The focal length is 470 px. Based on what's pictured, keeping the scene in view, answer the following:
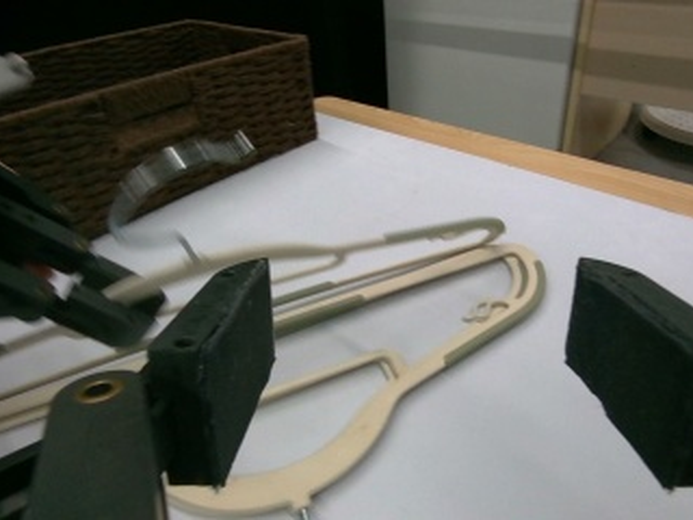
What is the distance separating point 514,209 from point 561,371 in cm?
18.1

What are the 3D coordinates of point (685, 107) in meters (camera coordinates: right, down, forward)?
(0.910, -0.411, 1.191)

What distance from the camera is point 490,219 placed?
38.6 cm

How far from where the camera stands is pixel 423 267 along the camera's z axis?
36.0 centimetres

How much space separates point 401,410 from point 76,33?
1027 mm

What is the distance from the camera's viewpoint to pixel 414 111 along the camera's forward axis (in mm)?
1802

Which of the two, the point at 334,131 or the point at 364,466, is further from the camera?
the point at 334,131

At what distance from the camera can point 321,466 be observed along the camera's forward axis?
0.241m

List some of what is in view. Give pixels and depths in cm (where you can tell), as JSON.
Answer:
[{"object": "basket", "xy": [154, 83], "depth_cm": 43.2}, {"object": "blurred metal hook", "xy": [174, 167]}]

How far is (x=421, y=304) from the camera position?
0.329 metres

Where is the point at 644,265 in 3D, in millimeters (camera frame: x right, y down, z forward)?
(218, 4, 327)

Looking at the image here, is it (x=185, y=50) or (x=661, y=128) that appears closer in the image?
(x=185, y=50)

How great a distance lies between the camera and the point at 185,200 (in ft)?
1.627

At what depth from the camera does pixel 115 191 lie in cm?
44.6

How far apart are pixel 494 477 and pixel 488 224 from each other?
214mm

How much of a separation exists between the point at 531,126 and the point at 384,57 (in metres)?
0.551

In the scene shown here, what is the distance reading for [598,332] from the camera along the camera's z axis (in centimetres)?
9.1

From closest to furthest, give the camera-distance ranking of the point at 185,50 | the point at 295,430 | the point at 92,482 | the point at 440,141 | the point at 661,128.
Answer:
the point at 92,482, the point at 295,430, the point at 440,141, the point at 185,50, the point at 661,128
